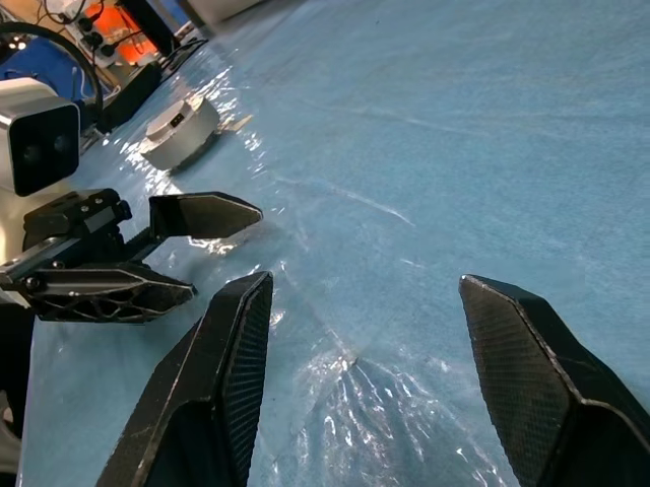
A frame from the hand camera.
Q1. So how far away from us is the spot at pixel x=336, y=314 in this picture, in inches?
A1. 6.6 in

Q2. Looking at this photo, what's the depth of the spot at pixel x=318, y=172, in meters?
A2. 0.246 m

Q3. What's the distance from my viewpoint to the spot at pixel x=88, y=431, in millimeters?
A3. 212 mm

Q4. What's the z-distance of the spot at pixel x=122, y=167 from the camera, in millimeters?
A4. 576 mm

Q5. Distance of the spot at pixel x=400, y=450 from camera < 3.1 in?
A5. nope

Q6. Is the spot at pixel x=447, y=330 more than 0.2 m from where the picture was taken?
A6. nope

